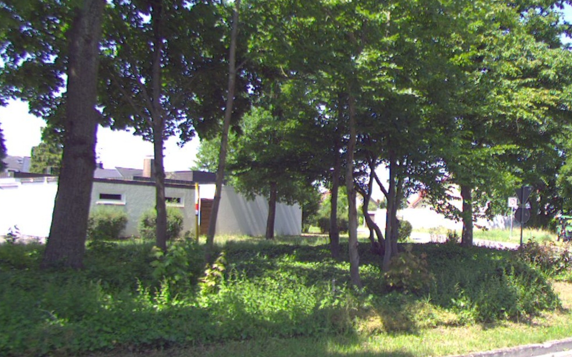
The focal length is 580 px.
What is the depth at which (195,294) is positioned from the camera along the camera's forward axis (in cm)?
871

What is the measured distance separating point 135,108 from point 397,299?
8.24 metres

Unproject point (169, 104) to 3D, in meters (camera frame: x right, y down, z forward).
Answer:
(-2.68, -1.66, 13.97)

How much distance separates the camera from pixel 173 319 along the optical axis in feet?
21.9

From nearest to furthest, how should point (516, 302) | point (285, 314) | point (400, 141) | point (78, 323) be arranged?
point (78, 323) → point (285, 314) → point (516, 302) → point (400, 141)

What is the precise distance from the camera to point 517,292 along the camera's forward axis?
26.3 feet

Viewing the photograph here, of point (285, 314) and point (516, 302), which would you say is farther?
point (516, 302)

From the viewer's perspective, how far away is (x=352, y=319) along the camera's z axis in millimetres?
6777

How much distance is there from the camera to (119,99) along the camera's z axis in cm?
1674

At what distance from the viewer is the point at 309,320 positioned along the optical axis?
680cm

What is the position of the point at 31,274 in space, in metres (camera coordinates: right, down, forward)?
(-3.73, 1.38, 8.76)

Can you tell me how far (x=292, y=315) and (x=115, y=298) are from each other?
6.91 feet

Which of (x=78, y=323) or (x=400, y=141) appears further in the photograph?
(x=400, y=141)

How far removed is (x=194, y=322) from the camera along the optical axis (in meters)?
6.36

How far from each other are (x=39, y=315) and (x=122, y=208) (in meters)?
18.7

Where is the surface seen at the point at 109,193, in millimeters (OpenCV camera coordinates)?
(-7210, 632, 24631)

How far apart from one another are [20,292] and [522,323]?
22.3 ft

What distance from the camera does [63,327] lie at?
6.11 metres

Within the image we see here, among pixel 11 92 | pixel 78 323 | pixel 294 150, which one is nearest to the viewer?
pixel 78 323

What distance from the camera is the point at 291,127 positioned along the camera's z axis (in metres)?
16.8

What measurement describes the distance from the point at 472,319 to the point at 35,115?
37.2 feet

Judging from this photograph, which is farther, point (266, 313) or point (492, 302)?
point (492, 302)

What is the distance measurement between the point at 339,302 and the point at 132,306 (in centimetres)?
258
